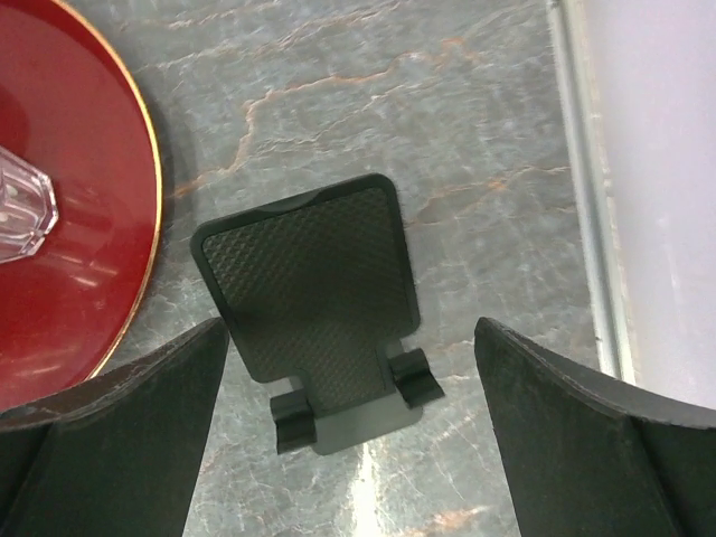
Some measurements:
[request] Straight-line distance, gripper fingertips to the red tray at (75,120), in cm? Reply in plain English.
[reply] Straight-line range from the fingertips to the red tray at (75,120): 24.1 cm.
